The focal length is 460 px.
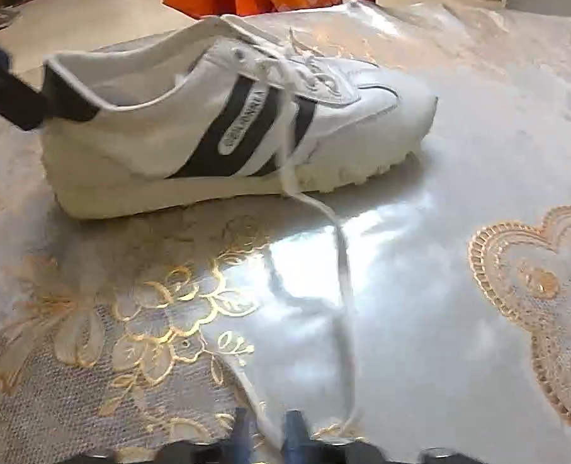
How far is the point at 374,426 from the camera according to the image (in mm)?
186

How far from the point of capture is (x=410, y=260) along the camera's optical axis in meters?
0.249

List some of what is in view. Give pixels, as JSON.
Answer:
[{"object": "lace-patterned tablecloth", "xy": [463, 284]}]

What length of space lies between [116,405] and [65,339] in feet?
0.152

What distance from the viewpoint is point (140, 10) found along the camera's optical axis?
2.432m

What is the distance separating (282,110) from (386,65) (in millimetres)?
215

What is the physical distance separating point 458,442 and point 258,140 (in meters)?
0.172

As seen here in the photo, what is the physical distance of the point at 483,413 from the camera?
189 mm

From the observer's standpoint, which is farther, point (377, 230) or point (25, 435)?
point (377, 230)

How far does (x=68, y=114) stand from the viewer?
20.1 centimetres

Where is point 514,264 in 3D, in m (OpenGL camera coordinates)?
(0.132, -0.015, -0.250)

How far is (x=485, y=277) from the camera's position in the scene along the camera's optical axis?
24.2 cm

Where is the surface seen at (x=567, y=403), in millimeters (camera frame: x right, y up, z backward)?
(141, -78, -191)

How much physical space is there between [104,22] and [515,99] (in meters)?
2.526

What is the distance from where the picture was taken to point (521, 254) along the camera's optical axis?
0.839 feet

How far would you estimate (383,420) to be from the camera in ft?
0.617

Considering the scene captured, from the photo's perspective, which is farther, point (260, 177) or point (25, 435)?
point (260, 177)

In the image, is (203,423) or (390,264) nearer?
(203,423)
